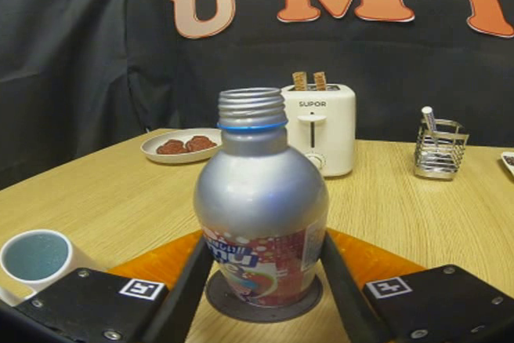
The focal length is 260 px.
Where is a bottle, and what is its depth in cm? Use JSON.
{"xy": [261, 198], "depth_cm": 10.2}
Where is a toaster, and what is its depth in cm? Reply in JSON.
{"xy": [323, 127], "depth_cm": 38.8}
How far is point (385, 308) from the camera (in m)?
0.062
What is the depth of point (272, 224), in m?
0.102
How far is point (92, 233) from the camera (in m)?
0.270
